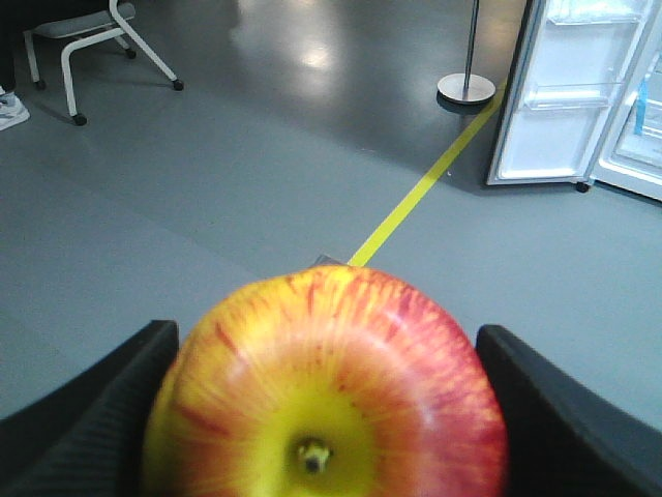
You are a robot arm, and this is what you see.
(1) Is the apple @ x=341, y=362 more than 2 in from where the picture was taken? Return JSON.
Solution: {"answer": true}
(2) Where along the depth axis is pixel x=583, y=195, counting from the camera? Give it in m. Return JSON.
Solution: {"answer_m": 1.930}
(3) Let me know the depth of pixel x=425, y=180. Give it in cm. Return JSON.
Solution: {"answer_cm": 202.2}
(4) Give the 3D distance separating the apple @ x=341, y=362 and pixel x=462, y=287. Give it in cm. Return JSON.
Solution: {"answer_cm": 159.9}
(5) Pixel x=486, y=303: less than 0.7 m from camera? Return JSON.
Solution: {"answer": false}
